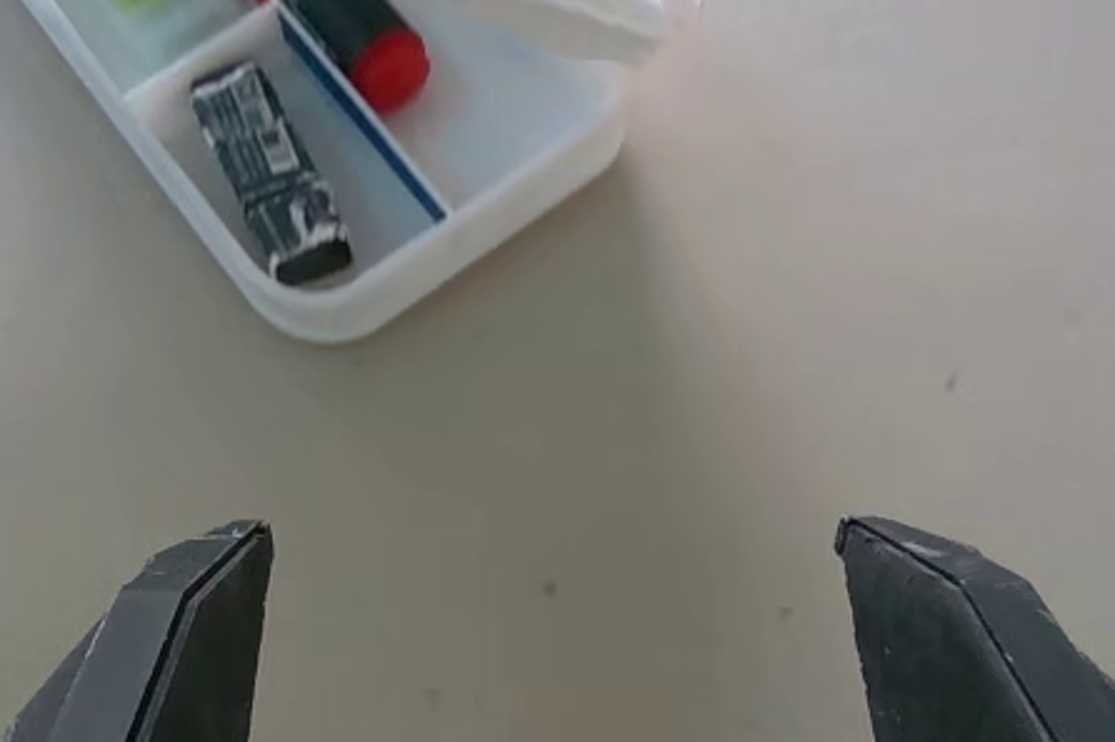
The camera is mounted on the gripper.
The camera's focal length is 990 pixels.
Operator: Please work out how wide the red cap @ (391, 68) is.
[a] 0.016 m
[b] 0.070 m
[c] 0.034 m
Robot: [a]
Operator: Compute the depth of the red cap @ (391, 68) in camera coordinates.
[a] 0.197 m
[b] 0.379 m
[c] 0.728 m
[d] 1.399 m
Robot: [a]
